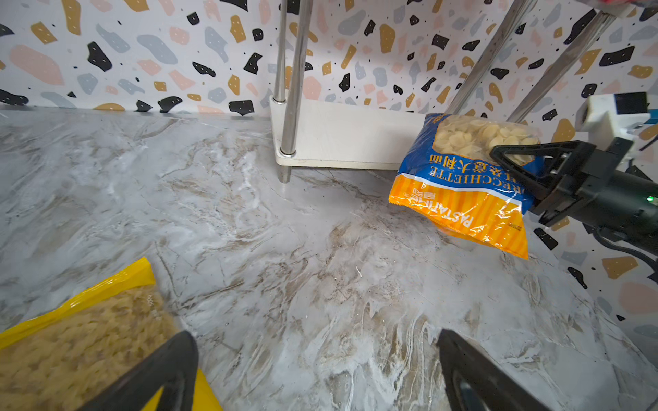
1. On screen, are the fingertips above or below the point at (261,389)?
above
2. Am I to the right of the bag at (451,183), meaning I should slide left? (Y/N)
N
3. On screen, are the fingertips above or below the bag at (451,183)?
below
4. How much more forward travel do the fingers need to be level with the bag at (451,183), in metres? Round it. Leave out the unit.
0.21
